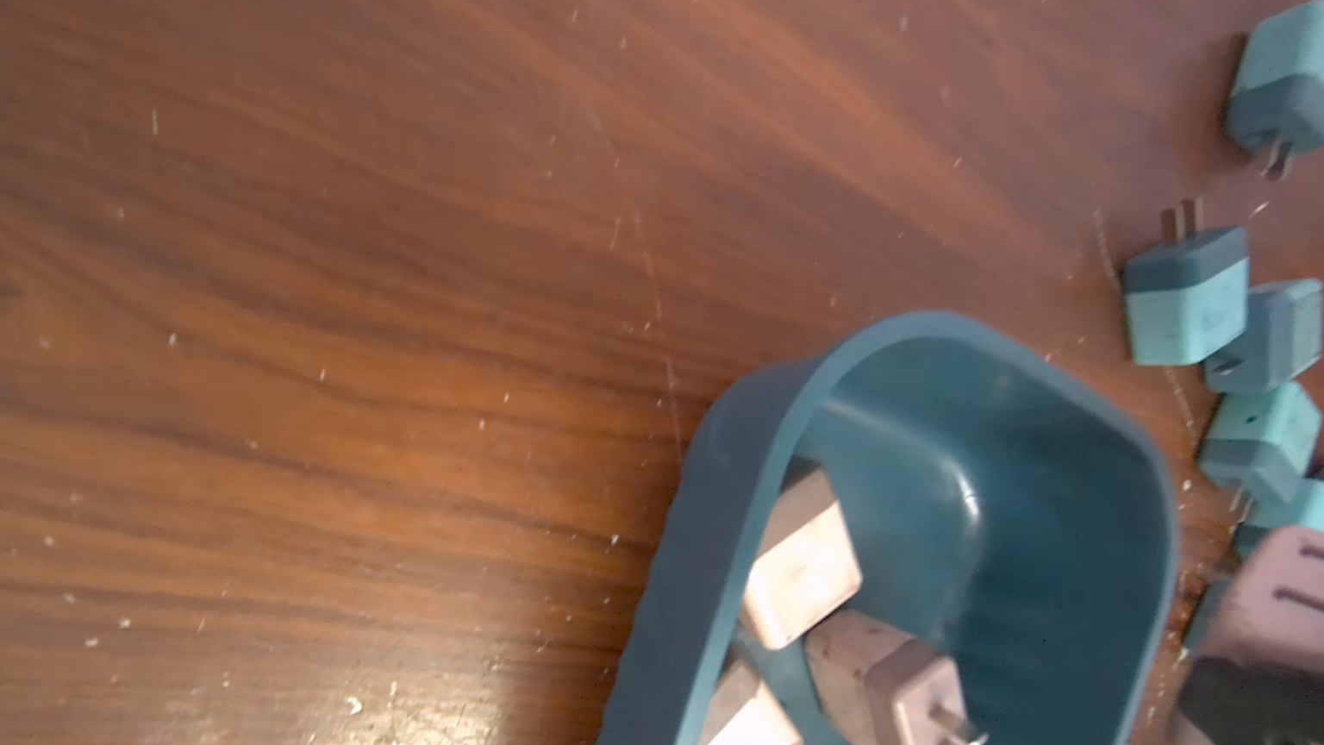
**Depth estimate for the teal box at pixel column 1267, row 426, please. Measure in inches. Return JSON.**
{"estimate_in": 10.8}

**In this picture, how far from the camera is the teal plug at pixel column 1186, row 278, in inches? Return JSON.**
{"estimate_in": 9.2}

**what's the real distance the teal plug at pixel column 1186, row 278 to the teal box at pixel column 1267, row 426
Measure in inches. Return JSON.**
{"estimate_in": 4.2}

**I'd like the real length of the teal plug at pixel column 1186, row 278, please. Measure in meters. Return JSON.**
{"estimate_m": 0.065}

